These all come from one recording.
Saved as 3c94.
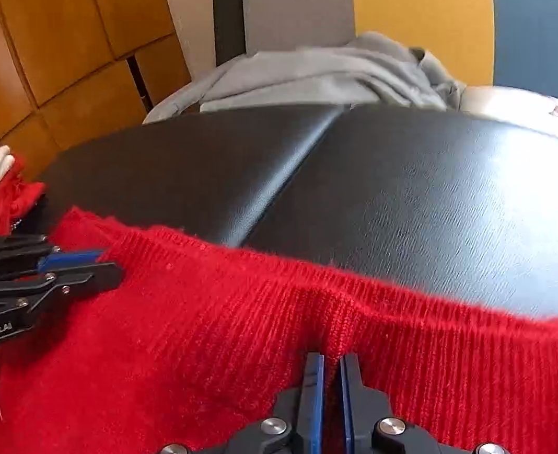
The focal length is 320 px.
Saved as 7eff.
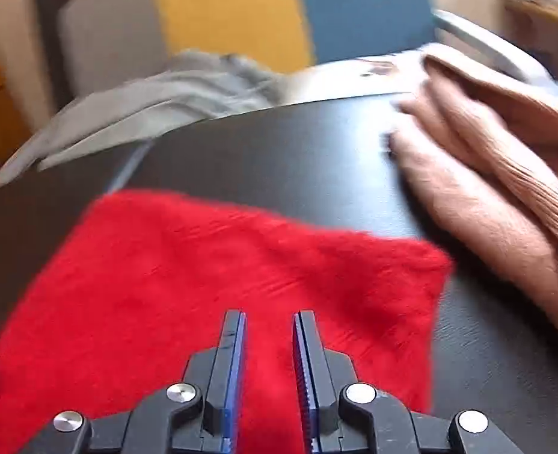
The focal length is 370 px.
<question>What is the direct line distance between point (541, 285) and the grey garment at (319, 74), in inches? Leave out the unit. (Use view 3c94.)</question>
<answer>25.4</answer>
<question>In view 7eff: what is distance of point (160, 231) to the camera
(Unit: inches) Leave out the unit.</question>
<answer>6.4</answer>
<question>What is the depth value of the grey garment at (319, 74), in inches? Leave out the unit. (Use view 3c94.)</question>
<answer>26.2</answer>
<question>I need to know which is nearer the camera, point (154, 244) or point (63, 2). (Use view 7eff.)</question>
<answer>point (154, 244)</answer>
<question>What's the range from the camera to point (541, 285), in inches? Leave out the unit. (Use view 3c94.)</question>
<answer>5.9</answer>
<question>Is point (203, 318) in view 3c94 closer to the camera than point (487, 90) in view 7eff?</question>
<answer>Yes</answer>
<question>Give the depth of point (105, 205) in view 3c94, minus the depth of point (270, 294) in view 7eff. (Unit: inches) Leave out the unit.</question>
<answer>8.4</answer>
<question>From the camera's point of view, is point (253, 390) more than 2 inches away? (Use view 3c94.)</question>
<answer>Yes</answer>
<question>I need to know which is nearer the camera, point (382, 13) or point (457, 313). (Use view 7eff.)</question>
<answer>point (457, 313)</answer>
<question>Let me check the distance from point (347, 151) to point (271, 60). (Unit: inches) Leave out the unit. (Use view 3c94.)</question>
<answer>23.5</answer>
